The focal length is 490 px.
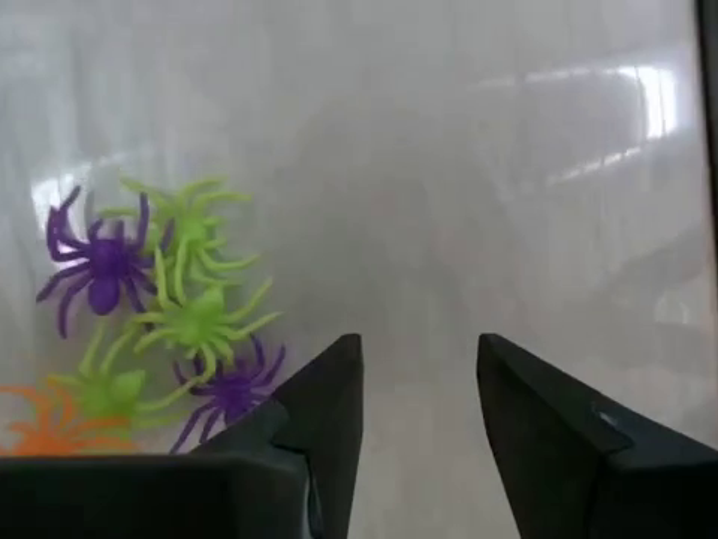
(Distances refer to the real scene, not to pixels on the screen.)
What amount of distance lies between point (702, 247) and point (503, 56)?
0.301 feet

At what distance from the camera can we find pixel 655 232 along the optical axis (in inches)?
5.78

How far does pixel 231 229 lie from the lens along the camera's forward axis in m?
0.11

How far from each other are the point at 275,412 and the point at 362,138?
72 millimetres

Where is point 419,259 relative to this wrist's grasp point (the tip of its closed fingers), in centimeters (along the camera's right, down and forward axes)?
(0.2, -2.3, 1.4)

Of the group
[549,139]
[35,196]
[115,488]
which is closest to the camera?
[115,488]

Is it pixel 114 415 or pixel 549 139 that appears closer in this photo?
pixel 114 415

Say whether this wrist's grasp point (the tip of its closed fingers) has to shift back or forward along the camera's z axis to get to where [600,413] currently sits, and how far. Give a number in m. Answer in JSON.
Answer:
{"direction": "back", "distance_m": 0.042}

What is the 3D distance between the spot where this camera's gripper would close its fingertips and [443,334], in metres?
0.02

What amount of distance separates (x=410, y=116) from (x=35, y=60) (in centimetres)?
8.1

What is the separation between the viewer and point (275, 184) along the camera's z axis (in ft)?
0.36

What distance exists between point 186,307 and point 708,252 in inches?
6.30

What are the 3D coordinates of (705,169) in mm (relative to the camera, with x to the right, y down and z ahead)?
(113, -32, 153)

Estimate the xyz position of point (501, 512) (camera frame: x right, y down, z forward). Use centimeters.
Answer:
(3.9, 6.7, 13.1)

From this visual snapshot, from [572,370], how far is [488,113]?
0.08 m

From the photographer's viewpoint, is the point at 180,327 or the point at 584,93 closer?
the point at 180,327

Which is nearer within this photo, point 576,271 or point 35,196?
point 35,196

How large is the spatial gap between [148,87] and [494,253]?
0.300 feet

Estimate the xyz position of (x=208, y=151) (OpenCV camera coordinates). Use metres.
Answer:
(-0.033, -0.026, 0.107)

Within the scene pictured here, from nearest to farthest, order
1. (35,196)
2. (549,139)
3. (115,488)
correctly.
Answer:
(115,488)
(35,196)
(549,139)

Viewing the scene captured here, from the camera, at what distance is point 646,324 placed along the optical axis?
0.15 m

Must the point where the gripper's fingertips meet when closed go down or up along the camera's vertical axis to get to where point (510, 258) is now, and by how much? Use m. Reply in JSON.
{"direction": "up", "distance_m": 0.023}

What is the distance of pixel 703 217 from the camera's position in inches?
6.02

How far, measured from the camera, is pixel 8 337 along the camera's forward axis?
9.6 cm

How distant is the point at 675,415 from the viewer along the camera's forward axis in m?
0.15

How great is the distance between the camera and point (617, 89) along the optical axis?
0.14 meters

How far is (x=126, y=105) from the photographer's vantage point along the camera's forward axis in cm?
10.2
